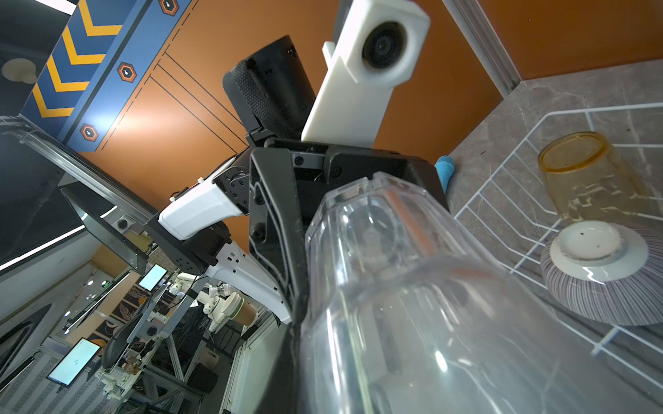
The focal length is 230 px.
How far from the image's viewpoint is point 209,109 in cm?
65.1

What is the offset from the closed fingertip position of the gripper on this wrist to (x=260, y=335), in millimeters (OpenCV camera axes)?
(-238, 426, 777)

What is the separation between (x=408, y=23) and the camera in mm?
107

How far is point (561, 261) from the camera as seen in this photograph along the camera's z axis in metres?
0.259

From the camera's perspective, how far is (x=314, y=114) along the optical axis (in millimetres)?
144

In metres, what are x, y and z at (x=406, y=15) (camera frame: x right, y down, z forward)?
(0.037, -0.078, 0.105)

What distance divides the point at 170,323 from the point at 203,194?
607 mm

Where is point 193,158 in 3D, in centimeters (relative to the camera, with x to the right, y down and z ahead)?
(-38.6, -11.7, 68.8)

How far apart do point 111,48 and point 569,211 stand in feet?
3.225

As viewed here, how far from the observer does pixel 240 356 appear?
0.891 meters

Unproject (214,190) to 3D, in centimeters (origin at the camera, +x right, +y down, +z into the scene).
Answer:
(-13.3, -1.1, 28.4)

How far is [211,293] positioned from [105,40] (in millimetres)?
941

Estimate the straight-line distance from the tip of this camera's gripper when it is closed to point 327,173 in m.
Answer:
0.083

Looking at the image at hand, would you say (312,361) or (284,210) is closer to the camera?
(312,361)

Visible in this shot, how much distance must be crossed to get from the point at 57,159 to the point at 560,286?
1078 millimetres

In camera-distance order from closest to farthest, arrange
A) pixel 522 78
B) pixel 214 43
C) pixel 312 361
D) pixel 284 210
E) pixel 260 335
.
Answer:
pixel 312 361
pixel 284 210
pixel 214 43
pixel 522 78
pixel 260 335

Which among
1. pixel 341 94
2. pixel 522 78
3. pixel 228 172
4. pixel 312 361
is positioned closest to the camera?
pixel 312 361

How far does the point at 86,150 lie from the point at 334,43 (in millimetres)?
860

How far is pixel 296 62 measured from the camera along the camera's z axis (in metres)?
0.193

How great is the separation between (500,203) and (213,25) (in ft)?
2.520

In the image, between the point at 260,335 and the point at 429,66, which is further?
the point at 260,335

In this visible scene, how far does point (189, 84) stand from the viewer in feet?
2.060

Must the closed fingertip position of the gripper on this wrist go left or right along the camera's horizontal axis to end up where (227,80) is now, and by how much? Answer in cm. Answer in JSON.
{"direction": "left", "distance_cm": 8.3}

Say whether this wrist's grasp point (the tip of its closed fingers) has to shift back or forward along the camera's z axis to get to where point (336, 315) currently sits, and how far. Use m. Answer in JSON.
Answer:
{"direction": "back", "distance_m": 0.029}

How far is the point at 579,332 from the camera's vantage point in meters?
0.266

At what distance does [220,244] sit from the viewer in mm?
441

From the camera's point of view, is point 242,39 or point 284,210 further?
point 242,39
